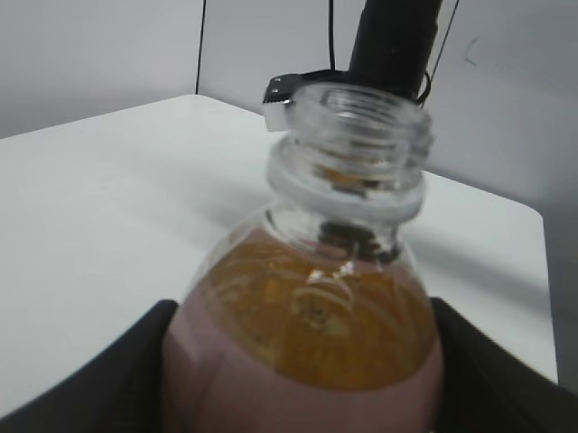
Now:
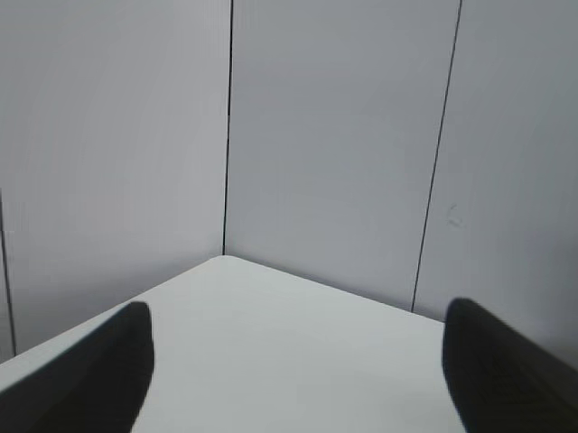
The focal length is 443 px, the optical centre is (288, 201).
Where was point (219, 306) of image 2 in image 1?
[190, 136]
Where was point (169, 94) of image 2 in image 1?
out of view
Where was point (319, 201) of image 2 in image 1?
[314, 30]
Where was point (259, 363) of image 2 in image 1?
[238, 189]
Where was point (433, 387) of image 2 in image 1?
[429, 226]
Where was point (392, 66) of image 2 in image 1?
out of view
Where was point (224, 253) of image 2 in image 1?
[197, 92]
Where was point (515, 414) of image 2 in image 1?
on the gripper
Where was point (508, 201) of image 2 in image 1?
[540, 34]
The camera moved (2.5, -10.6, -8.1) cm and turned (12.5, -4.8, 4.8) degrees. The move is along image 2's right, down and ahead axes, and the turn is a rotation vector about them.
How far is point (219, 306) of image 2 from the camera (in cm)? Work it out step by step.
Match in image 1: (190, 136)
Lens distortion: small
Without the rotation = (190, 136) rotated by (-12.5, 4.8, -4.8) degrees = (228, 240)
Shift in y = 240 - 306 = -66 px
Pixels from centre = 240 - 201 = 39 px
Depth = (focal length * move down - pixels from centre * move ahead) / shift = (443 * (-10.6) - 39 * (-8.1)) / (-66) = (-4695.8 - (-315.9)) / (-66) = -4379.9 / (-66) = 66.4 cm
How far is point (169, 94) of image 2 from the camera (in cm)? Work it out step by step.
Match in image 1: out of view, so can't triangulate
Estimated depth ≈ 70.3 cm
